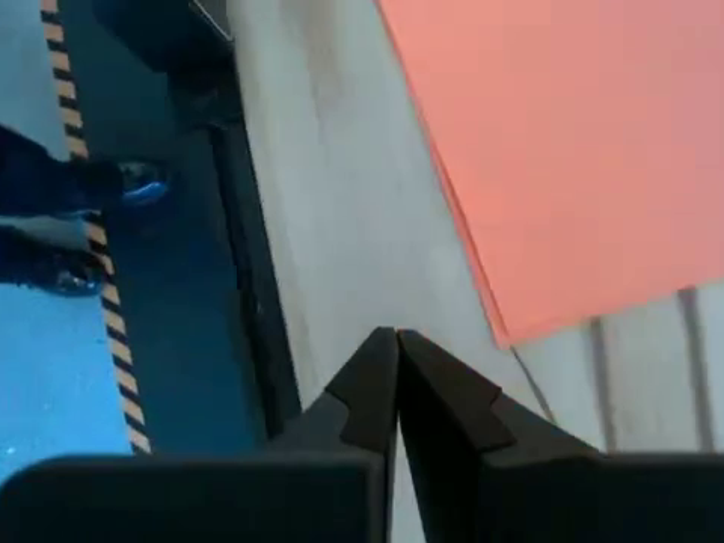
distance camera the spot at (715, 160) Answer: 162 mm
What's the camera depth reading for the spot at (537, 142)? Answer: 164 mm
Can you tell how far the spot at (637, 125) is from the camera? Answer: 163 mm
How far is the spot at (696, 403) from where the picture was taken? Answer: 160 mm
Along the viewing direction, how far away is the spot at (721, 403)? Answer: 160 mm
